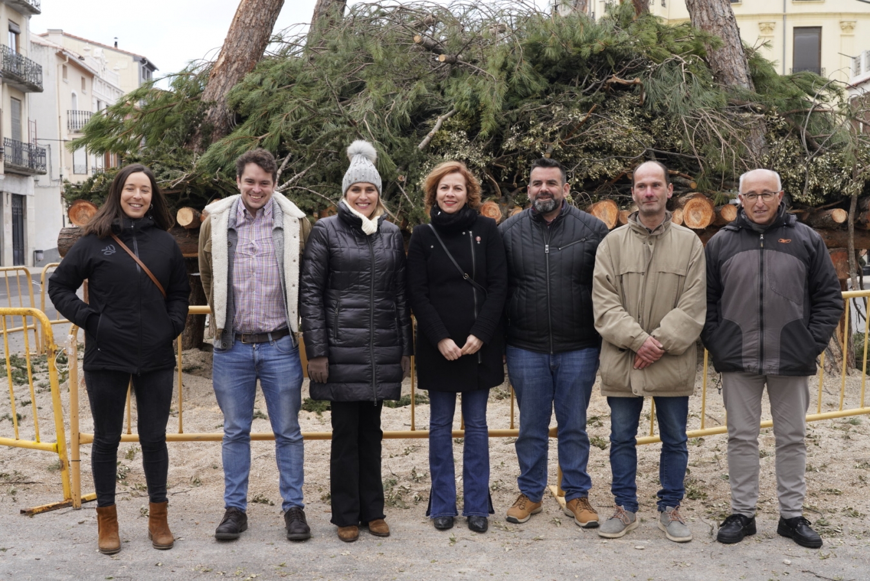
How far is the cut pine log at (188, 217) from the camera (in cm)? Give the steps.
Endpoints: (176, 217), (201, 217)
Actual size ≈ 23.7 cm
Apparent size = 201 − 176 = 25 px
Focal length ≈ 790 px
Depth = focal length × actual size ÷ apparent size = 790 × 23.7 ÷ 25 = 748.9 cm
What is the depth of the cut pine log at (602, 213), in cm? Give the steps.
Endpoints: (589, 205), (615, 226)
Actual size ≈ 31.3 cm
Apparent size = √((615 − 589)² + (226 − 205)²) = 33 px
Depth = focal length × actual size ÷ apparent size = 790 × 31.3 ÷ 33 = 749.3 cm
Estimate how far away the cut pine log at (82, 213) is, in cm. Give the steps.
Endpoints: (90, 201), (72, 223)
Actual size ≈ 26.8 cm
Apparent size = √((90 − 72)² + (223 − 201)²) = 28 px
Depth = focal length × actual size ÷ apparent size = 790 × 26.8 ÷ 28 = 756.1 cm
